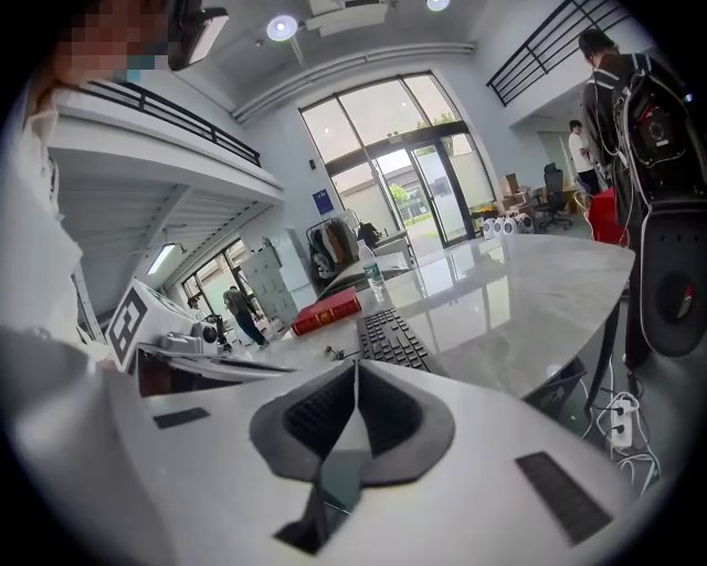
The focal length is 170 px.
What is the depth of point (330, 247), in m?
2.894
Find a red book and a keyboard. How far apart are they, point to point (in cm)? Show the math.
Red book: at (339, 305), depth: about 58.4 cm
Keyboard: at (387, 338), depth: about 35.5 cm
Offset in the image plane: about 13.1 cm
Depth offset = 58.4 - 35.5 = 22.9 cm
Total distance = sqrt(offset in the image plane^2 + depth offset^2) = sqrt(13.1^2 + 22.9^2) = 26.4 cm
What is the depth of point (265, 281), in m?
3.161
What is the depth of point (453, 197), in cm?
319.4
